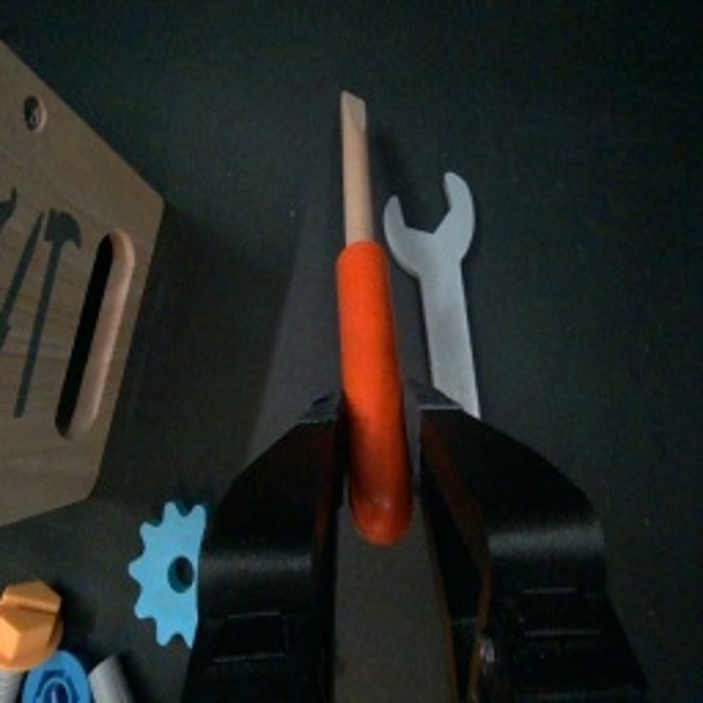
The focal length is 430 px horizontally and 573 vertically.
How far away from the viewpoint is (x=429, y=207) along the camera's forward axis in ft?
0.59

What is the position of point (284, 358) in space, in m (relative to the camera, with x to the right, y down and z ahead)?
(-0.029, 0.003, 0.182)

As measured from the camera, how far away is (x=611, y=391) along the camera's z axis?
0.17 m

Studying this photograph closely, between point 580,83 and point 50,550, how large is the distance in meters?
0.27

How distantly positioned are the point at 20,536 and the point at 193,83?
0.17m

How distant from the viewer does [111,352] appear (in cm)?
17.8

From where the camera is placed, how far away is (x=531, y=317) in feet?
0.57

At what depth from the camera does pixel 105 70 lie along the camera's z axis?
0.661 ft

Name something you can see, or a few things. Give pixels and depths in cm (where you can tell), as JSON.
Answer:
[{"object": "grey flat open-ended wrench", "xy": [440, 289], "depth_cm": 17.3}, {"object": "black tabletop", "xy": [578, 166], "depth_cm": 17.6}, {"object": "pale wooden blade", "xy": [355, 182]}]

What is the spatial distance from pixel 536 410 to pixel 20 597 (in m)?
0.21

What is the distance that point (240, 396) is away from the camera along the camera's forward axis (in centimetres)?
18.2

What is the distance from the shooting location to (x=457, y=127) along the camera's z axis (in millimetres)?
182

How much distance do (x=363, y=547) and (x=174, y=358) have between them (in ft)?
0.33

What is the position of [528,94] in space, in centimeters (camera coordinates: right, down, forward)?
(7.4, -8.0, 18.0)

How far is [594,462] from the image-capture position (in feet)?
0.55
